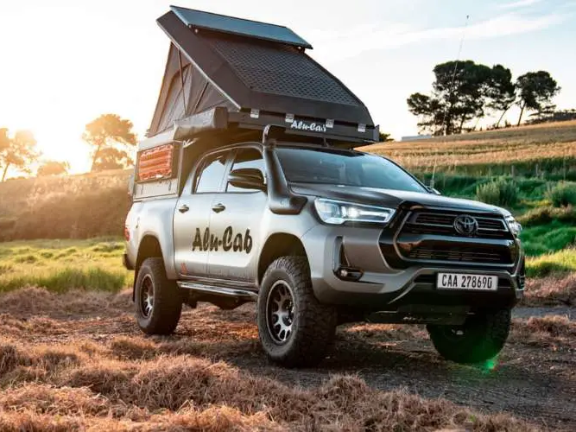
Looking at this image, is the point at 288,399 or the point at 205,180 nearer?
the point at 288,399

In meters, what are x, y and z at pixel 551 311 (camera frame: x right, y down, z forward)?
(4.26, 1.54, 12.99)

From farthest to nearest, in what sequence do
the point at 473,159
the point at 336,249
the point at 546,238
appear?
the point at 473,159, the point at 546,238, the point at 336,249

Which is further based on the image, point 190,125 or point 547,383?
point 190,125

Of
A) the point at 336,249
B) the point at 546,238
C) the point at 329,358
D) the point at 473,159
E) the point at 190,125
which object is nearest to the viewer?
the point at 336,249

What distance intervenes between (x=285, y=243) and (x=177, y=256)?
2282 mm

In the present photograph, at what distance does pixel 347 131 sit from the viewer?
9.43 metres

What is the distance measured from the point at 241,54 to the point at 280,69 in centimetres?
54

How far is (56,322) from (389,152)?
4614 centimetres

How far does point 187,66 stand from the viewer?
1059cm

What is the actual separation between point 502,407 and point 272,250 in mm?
2689

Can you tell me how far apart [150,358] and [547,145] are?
173 ft

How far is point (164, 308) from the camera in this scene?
9.54 meters

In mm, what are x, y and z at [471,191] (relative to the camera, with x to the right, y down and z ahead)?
(7086, -948, 30979)

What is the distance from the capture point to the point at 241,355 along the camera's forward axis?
7875 mm

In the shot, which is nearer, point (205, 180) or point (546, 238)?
point (205, 180)

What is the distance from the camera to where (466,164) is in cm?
4231

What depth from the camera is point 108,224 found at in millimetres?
39036

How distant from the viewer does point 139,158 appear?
35.9 feet

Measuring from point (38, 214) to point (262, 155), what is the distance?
118ft

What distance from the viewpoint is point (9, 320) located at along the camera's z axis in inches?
428

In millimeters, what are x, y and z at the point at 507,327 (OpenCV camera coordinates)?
(2081, 1061, 7623)

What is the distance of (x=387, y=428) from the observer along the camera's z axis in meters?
4.58
